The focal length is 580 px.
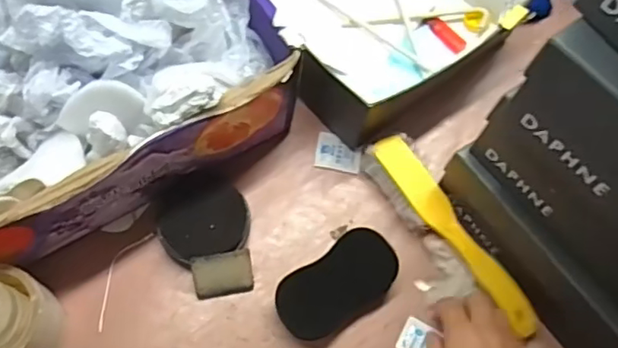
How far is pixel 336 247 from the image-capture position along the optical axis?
567mm

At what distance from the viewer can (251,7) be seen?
0.537 metres

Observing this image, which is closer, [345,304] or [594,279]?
[594,279]

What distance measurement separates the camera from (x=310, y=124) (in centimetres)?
66.1

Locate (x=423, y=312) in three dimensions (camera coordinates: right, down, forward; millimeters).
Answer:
(110, 135, 586)

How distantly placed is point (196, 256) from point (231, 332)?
81 millimetres

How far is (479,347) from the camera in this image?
0.498 meters

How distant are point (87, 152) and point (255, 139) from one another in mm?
184

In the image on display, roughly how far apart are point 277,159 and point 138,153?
0.198m

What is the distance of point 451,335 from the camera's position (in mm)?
511

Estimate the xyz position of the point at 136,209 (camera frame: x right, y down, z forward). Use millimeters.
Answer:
(-181, 37, 591)

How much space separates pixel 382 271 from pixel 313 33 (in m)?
0.281

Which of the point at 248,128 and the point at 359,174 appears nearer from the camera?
the point at 248,128

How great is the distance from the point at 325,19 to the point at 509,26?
19.8 cm

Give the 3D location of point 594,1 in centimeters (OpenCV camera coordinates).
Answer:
(16.9, -10.3, 36.5)

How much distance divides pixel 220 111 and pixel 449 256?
0.270 m

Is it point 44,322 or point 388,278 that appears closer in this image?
point 44,322

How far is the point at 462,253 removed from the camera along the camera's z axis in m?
0.583

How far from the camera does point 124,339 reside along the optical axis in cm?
54.3

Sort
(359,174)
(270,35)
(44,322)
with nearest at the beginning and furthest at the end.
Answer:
1. (44,322)
2. (270,35)
3. (359,174)

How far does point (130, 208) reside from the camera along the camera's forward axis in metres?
0.580

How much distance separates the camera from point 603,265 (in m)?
0.473

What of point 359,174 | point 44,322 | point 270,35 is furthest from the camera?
point 359,174
